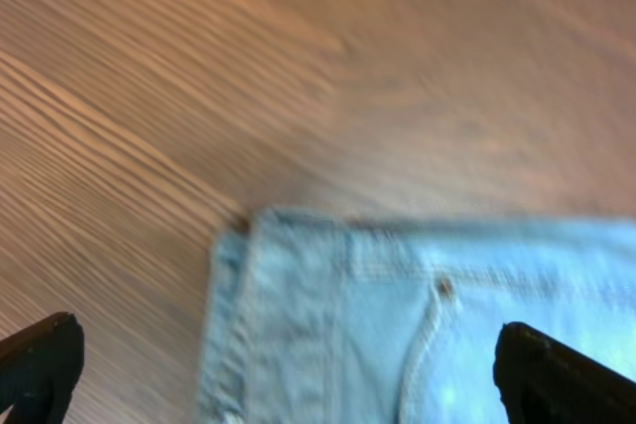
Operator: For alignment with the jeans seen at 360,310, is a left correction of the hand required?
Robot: no
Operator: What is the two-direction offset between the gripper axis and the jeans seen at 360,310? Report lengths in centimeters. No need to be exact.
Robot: Shift 4 centimeters right and 11 centimeters down.
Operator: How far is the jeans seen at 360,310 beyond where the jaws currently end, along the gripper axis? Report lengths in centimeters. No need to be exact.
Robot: About 13 centimeters along the axis.
